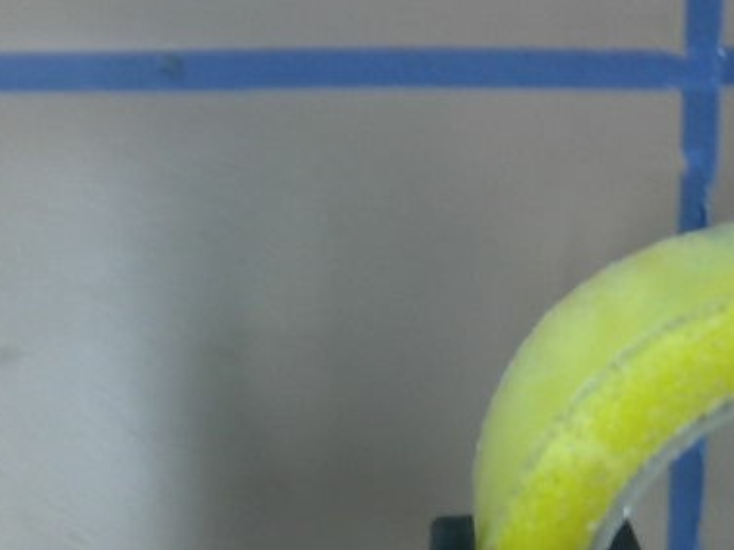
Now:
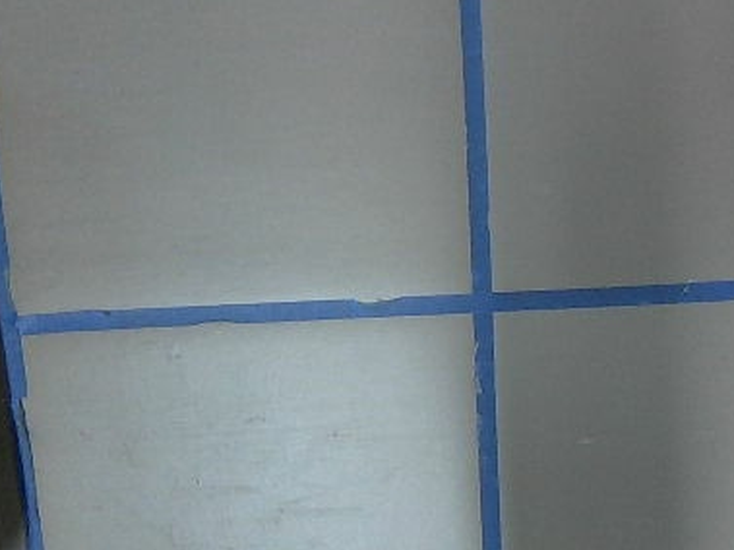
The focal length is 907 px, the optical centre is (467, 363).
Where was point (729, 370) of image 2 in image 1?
[257, 233]
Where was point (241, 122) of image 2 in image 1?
out of view
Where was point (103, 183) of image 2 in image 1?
out of view
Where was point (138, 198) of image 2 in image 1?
out of view
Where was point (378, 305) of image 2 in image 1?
out of view
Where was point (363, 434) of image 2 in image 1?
out of view
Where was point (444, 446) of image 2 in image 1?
out of view
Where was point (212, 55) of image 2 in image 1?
out of view
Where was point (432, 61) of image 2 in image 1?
out of view
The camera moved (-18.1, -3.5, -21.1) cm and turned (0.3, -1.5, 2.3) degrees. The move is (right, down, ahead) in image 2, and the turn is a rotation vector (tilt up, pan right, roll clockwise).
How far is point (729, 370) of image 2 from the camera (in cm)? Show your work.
Same point in image 1: (257, 233)
Lens distortion: small
Without the rotation = (257, 233) rotated by (-0.3, 1.5, -2.3) degrees = (277, 247)
Parallax in x = 277 − 729 = -452 px
Pixels from centre = 277 − 467 = -190 px
Depth = (focal length × move right − pixels from centre × move ahead) / parallax = (907 × (-18.1) − (-190) × (-21.1)) / (-452) = (-16416.7 − 4009) / (-452) = -20425.7 / (-452) = 45.2 cm
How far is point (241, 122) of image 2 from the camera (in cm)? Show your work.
Same point in image 1: out of view, so can't triangulate
Estimated depth ≈ 43.5 cm
